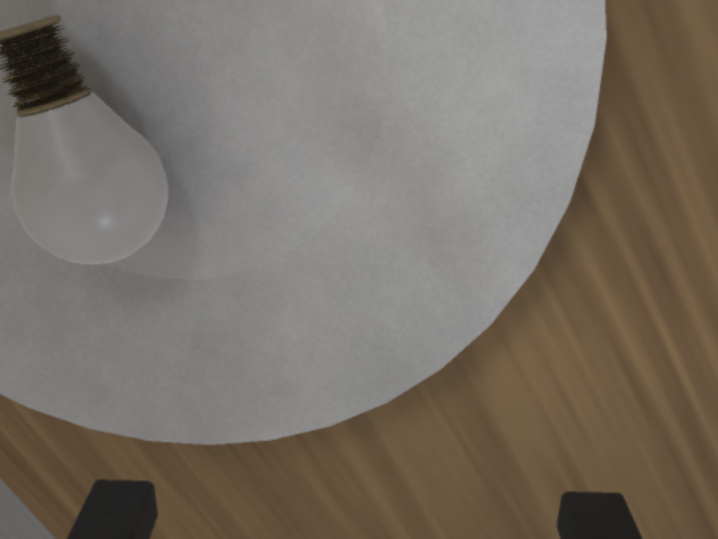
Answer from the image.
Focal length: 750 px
Question: What is the distance between the plate @ (279, 133) and the bulb @ (74, 155), measured point to point? I need it in inches.
Answer: Somewhere around 1.5 inches.

Question: Between the bulb @ (74, 155) and point (150, 347), how much farther out is the latter? I need it in inches.
Answer: By about 1.5 inches.

Question: Estimate the distance from the camera to the plate @ (279, 133). I need it in inches.
Answer: That's 5.8 inches.

Question: Quick one: depth of point (282, 489)? I need it in inches.
Answer: It's roughly 7.7 inches from the lens.

Question: What is the true 3D distance from point (86, 482) to point (636, 401)? I need it in inches.
Answer: It comes to 5.6 inches.

Question: What's the as-the-crow-flies distance from point (307, 286) to point (282, 489)? I need it in inches.
Answer: The distance is about 2.6 inches.

Question: Looking at this photo, what's the depth of point (86, 482)? I need it in inches.
Answer: Roughly 7.9 inches.

Question: How far into the scene is point (307, 286), counting from the camera? I need it in inches.
Answer: Depth: 6.2 inches.

